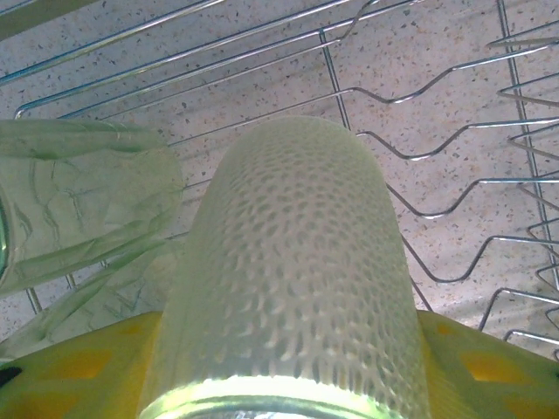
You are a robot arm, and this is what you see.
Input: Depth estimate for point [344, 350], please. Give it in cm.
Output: 6.0
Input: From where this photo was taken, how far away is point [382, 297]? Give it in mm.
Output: 72
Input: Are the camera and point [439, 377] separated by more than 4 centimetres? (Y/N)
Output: Y
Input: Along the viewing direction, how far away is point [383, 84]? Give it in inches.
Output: 9.5
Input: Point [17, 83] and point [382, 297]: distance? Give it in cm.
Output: 30.9
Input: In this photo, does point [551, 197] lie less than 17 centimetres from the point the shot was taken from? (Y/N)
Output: N
